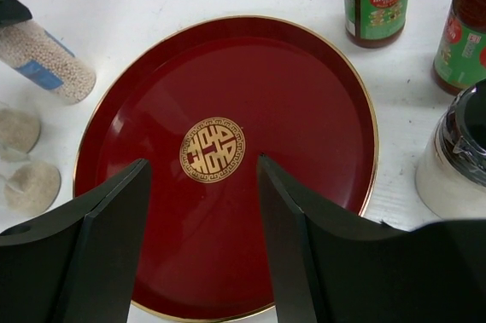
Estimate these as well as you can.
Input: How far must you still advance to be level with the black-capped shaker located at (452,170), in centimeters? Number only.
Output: 1.5
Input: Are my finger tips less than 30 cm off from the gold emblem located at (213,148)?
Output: yes
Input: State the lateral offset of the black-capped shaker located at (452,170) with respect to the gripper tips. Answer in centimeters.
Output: right: 13.7
